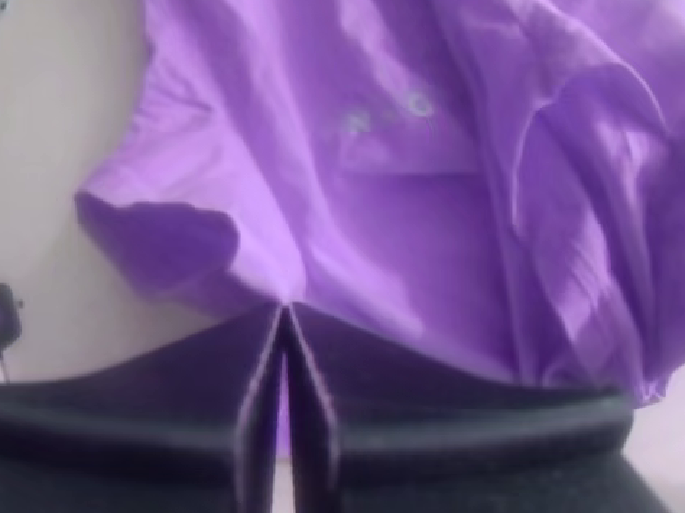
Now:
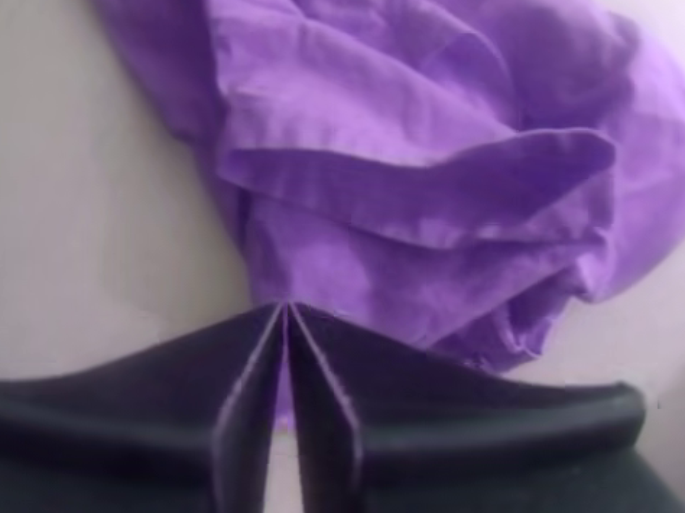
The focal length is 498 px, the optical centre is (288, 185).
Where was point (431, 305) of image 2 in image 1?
[578, 331]
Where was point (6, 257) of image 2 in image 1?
[76, 233]
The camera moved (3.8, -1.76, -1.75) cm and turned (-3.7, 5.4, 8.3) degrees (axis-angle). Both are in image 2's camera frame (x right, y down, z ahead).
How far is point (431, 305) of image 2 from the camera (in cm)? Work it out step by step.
Match in image 1: (578, 331)
Lens distortion: too large to triangulate
Depth ≈ 17.2 cm
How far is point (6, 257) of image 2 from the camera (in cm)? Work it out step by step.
Match in image 1: (76, 233)
Lens distortion: too large to triangulate
Depth ≈ 31.4 cm
